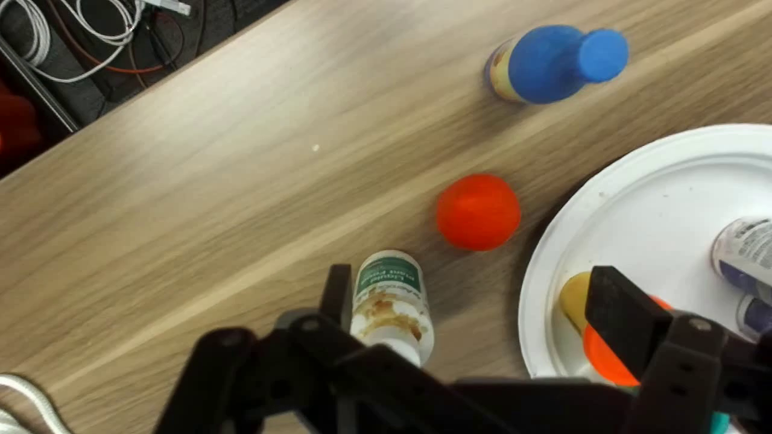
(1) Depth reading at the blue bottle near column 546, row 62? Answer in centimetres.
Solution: 17 centimeters or so.
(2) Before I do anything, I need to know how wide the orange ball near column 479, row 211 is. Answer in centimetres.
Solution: roughly 4 centimeters
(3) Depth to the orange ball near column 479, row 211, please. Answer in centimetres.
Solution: Somewhere near 22 centimeters.
